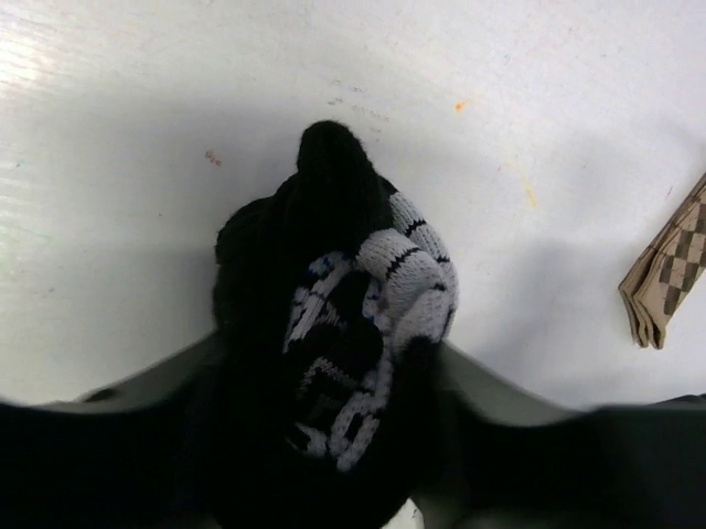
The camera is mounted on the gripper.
I'm trying to figure out if the spot at 618,330 or the spot at 311,410 is closer to the camera. Which?
The spot at 311,410 is closest.

For this image, determine the depth of the spot at 33,397. Roughly is fine.
13 centimeters, roughly.

Check whether the distance from the camera to the spot at 99,321 exceeds 30 centimeters.
No

Which is at a greater distance from the camera, the spot at 360,105 or the spot at 677,382?
The spot at 677,382 is deeper.

How far is the spot at 55,385 from where the picture was taken? Roughly is fine.
Roughly 13 centimeters.

